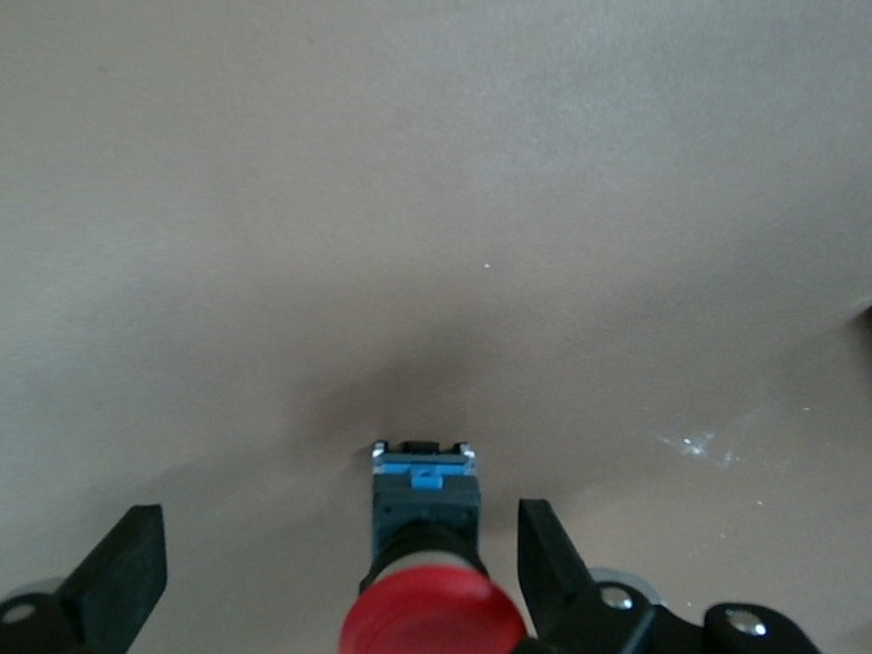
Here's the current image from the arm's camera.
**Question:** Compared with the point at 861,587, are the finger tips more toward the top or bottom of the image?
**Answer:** The finger tips are nearer the top of the image than the point at 861,587.

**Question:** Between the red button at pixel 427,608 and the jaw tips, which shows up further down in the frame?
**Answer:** In the frame, the red button at pixel 427,608 appears further down.

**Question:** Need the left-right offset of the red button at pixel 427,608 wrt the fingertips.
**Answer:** About 19mm to the right, I think.

